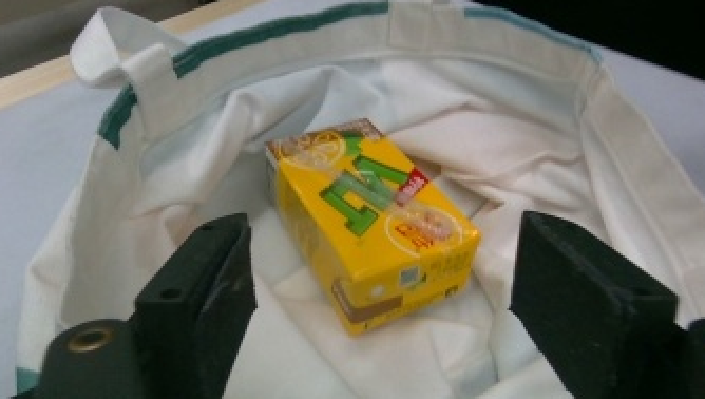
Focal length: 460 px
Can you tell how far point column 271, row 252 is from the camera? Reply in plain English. From the look of it, point column 271, row 252 is 9.6 inches from the camera.
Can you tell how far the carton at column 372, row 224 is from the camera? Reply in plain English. From the look of it, the carton at column 372, row 224 is 8.0 inches from the camera.
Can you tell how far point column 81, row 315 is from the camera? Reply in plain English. From the look of it, point column 81, row 315 is 4.9 inches from the camera.
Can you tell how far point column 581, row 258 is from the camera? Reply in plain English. From the look of it, point column 581, row 258 is 3.2 inches from the camera.
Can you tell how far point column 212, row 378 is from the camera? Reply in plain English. From the look of it, point column 212, row 378 is 2.9 inches from the camera.
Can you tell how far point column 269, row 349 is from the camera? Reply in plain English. From the look of it, point column 269, row 349 is 7.4 inches from the camera.
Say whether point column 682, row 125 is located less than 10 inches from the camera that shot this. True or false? False.
